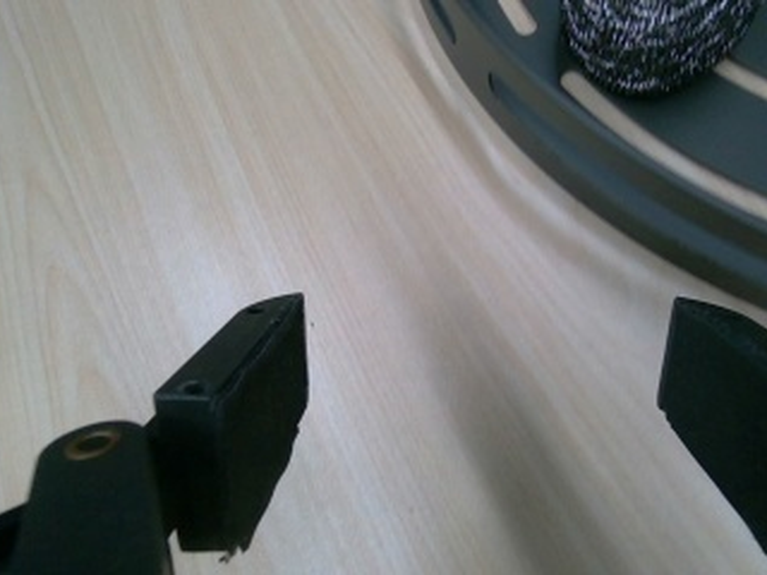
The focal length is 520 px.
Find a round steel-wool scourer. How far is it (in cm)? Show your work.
Position in the image: (648, 41)
Opposite edges: (571, 47), (729, 47)
Size in the image = 729 - 571 = 158 px
Real size: about 4.7 cm
Distance from the camera = focal length * real size / size in the image = 520 * 4.7 / 158 = 15.5 cm
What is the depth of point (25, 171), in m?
0.205
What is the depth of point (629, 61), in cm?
16.1
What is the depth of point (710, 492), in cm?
14.4
